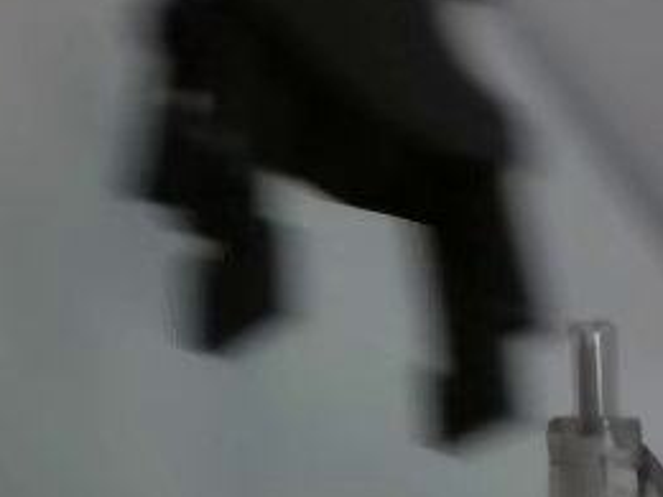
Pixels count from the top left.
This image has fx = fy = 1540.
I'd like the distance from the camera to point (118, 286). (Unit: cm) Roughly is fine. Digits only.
47

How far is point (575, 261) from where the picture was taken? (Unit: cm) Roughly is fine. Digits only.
72

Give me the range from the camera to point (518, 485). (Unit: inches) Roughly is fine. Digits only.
23

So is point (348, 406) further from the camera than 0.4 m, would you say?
yes

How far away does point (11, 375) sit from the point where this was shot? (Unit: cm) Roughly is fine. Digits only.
42

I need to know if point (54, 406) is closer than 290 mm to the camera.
no

